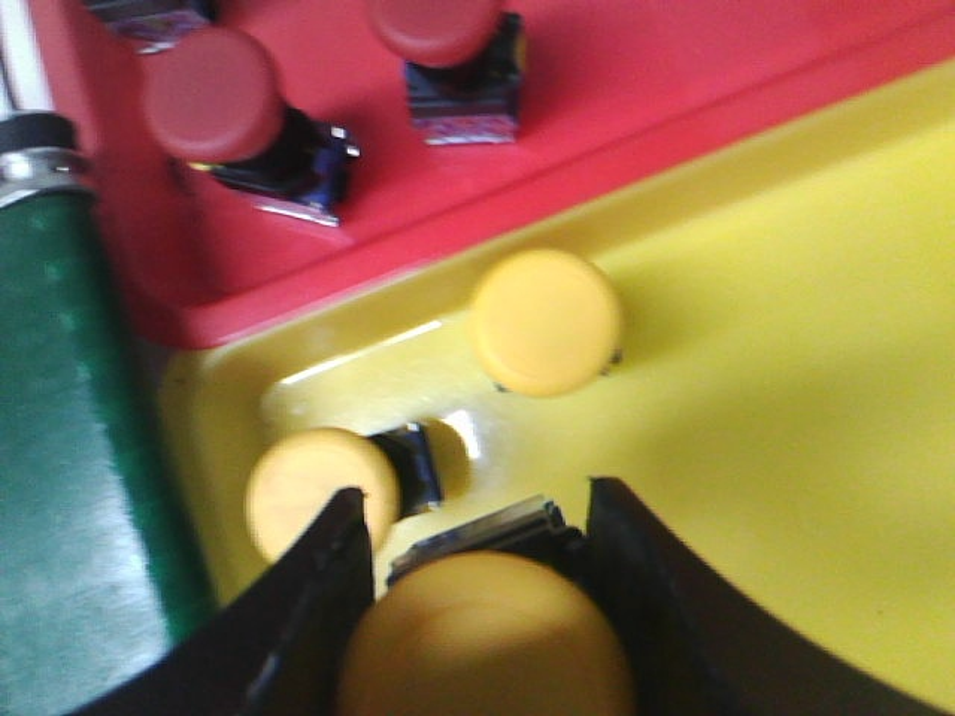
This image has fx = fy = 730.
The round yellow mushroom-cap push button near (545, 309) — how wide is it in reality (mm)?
38
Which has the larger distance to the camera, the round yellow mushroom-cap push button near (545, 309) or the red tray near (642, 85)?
red tray
